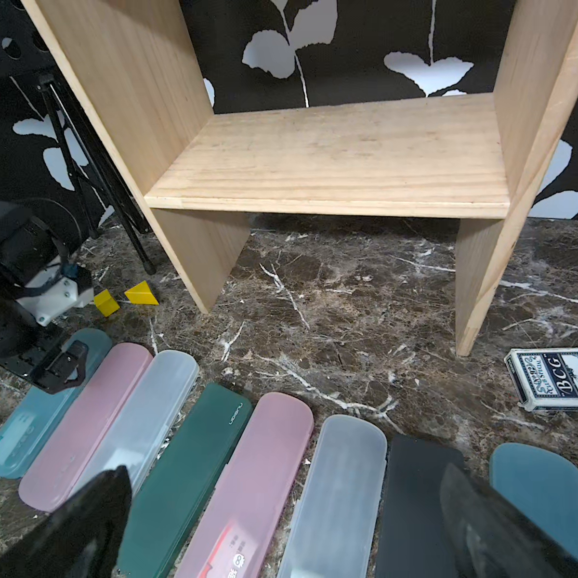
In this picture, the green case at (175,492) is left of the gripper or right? That's left.
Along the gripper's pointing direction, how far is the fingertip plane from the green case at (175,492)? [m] Estimated 0.169 meters.
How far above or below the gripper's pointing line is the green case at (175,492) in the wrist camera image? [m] Offset is 0.254 meters down.
